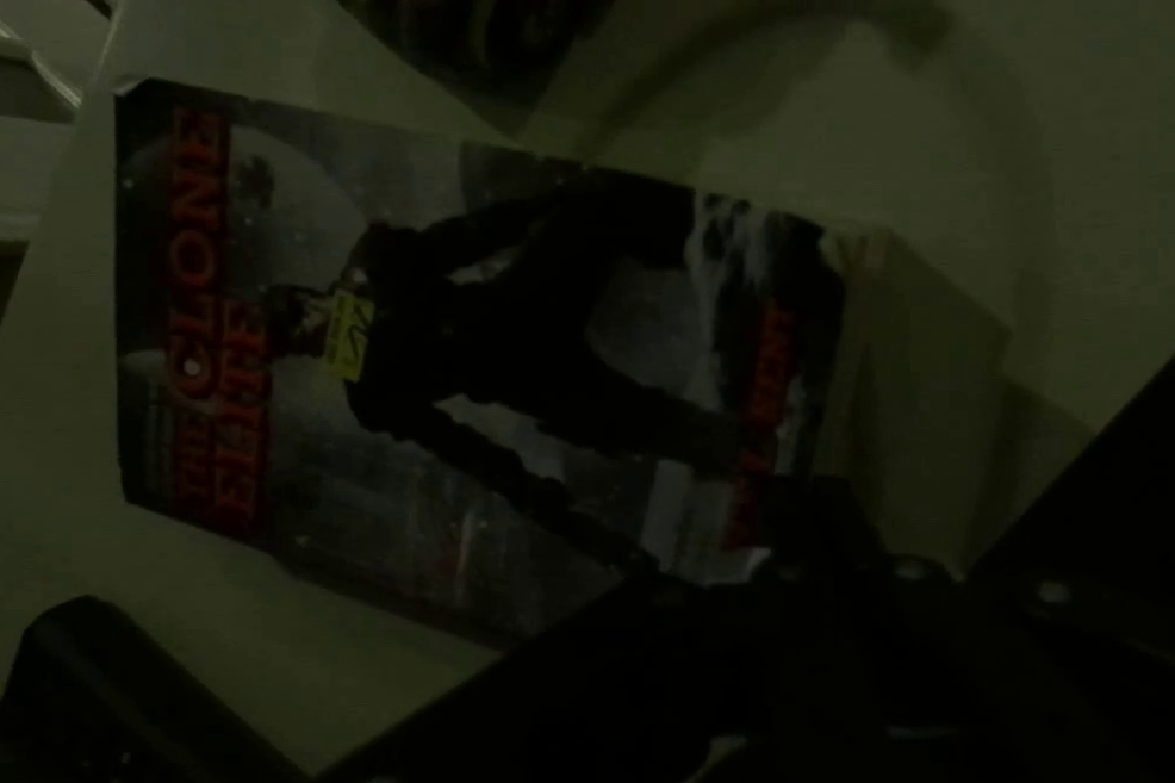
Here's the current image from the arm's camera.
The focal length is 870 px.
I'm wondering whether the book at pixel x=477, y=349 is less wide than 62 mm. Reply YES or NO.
NO
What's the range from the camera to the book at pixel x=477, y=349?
178 mm
